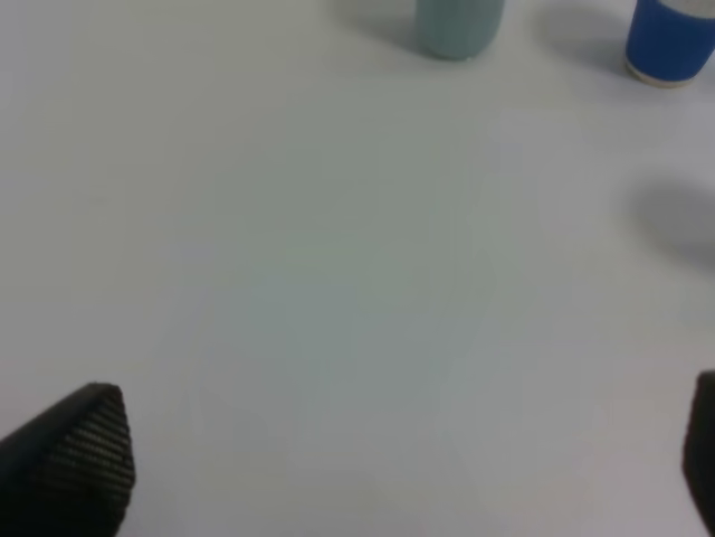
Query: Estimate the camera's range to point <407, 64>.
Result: 0.473m
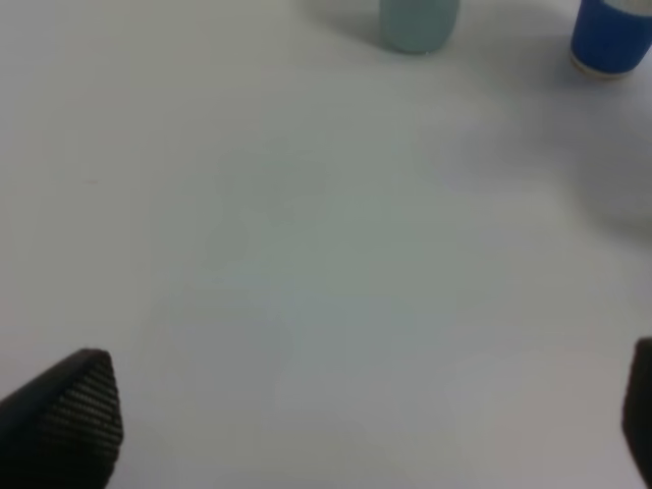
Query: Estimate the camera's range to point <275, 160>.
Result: 0.404m
